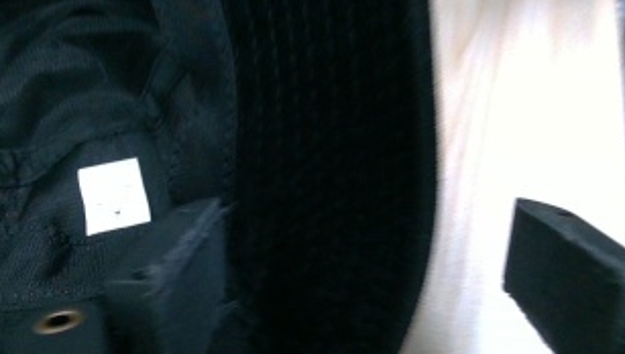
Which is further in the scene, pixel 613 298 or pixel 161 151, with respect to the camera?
pixel 161 151

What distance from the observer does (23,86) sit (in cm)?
17.8

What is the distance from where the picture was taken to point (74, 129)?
17.5 centimetres

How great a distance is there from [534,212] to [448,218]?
0.070 metres

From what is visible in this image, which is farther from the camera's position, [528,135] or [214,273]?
[528,135]

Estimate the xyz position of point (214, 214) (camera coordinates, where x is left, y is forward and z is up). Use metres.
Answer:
(0.020, 0.093, -0.008)

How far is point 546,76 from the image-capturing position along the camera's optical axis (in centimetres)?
18.5

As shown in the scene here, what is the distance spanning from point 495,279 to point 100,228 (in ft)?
0.452

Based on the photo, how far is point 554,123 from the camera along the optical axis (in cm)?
17.3

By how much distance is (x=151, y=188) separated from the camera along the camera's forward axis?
163 millimetres

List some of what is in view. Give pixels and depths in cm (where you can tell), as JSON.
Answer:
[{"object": "brim", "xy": [324, 159]}, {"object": "white label", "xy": [115, 198], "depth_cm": 16.2}]

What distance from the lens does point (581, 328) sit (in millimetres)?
70

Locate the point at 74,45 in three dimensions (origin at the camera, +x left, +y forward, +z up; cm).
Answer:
(9.9, 18.9, 5.5)

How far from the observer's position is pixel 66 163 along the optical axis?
0.557 feet

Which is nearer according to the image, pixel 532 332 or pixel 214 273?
pixel 214 273

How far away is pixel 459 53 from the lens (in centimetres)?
19.6

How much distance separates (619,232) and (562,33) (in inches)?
3.84

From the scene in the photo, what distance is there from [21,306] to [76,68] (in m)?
0.097
